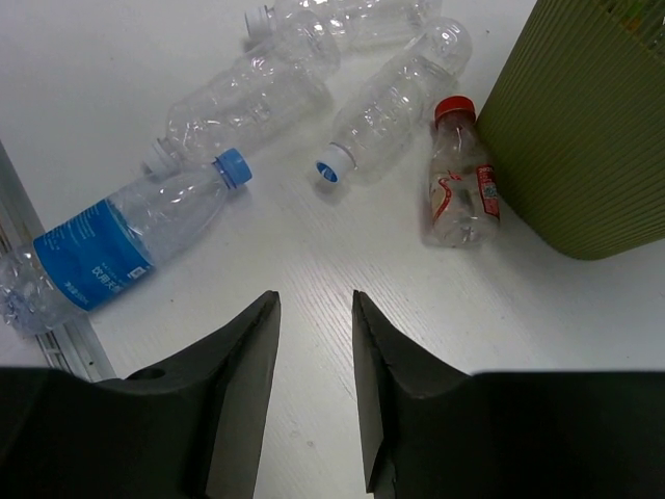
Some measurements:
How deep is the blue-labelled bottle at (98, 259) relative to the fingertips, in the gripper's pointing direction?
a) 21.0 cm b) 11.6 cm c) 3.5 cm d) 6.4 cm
b

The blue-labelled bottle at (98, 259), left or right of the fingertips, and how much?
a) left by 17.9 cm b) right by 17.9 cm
a

